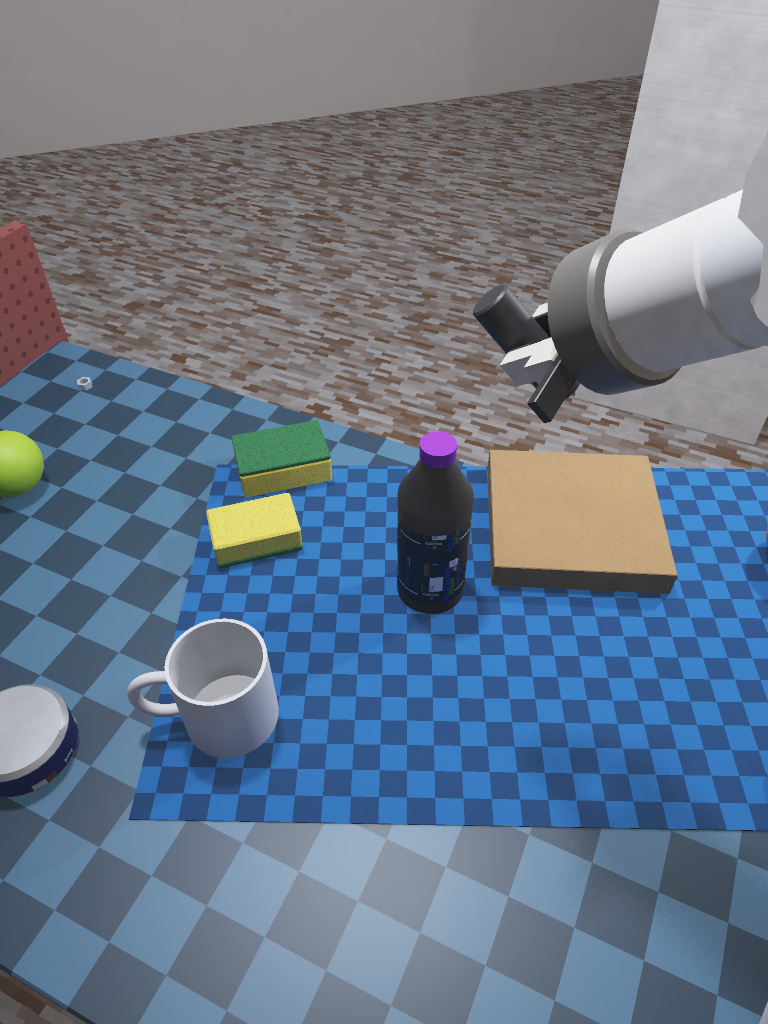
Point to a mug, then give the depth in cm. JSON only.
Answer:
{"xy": [214, 676], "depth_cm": 67.3}

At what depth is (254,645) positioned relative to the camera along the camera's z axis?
0.63 meters

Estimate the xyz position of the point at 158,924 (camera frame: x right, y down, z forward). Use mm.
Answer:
(-160, 293, 547)

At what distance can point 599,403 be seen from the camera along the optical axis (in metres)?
2.11

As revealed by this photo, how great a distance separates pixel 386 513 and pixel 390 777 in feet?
0.96

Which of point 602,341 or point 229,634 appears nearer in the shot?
point 602,341

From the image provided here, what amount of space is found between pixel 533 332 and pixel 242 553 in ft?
1.37

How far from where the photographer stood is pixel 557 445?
2006mm

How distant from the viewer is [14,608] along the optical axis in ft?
2.43

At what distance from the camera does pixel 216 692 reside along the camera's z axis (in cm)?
66.9

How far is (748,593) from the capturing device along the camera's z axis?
0.74 m

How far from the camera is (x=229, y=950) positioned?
53.5 cm

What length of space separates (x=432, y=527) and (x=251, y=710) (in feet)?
0.68

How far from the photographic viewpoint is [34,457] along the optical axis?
821mm

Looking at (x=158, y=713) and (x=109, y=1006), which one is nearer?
(x=109, y=1006)

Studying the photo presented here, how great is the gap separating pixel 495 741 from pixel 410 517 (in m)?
0.20

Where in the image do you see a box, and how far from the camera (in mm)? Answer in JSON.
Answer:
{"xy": [577, 523], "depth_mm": 767}

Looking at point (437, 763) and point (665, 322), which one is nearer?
point (665, 322)

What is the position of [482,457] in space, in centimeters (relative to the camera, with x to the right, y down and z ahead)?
(25.3, -14.0, 197.7)
